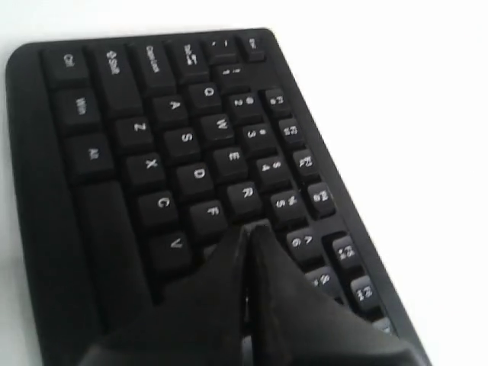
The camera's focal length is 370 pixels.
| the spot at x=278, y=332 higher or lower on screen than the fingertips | Lower |
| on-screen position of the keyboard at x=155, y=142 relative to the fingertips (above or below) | Above |
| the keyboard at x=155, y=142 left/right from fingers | Left: 4.1 cm |
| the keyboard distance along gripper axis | 6.4 cm |
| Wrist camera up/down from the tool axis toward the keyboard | Up |
